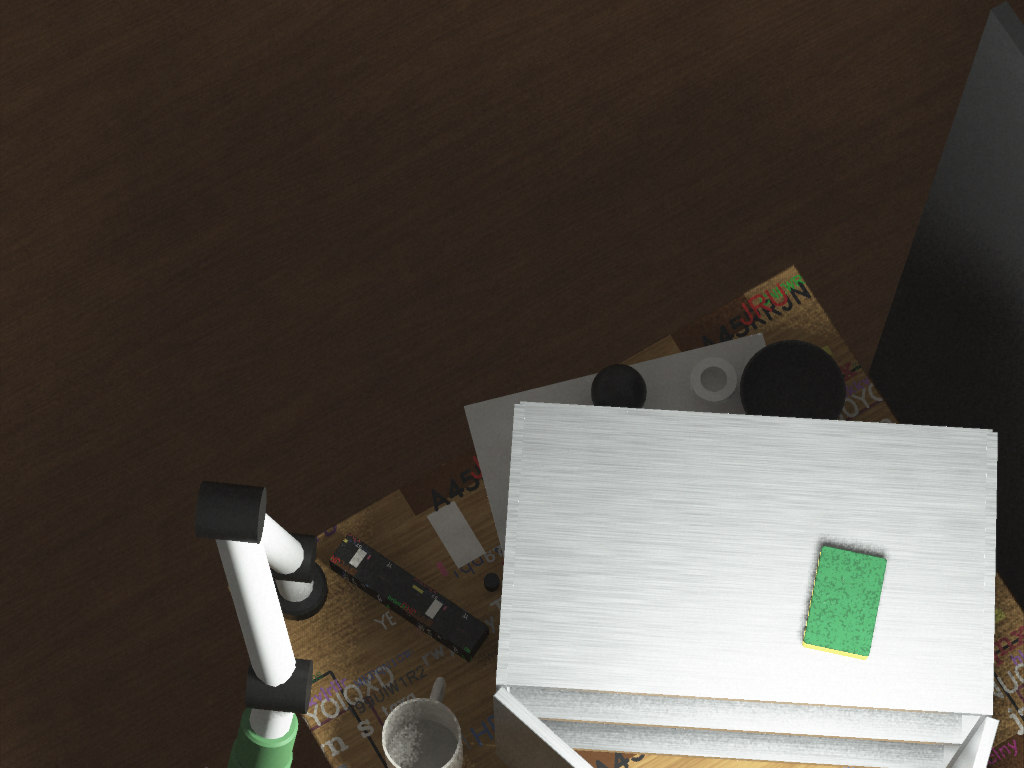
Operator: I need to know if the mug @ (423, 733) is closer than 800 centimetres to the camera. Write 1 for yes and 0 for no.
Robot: 1
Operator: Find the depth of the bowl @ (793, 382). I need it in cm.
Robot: 373 centimetres
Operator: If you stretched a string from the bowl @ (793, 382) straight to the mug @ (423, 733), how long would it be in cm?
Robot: 61 centimetres
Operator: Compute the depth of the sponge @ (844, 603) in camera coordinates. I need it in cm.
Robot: 329 centimetres
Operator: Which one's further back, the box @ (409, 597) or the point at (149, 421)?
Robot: the point at (149, 421)
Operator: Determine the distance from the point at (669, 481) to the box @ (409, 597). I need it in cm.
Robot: 42 centimetres
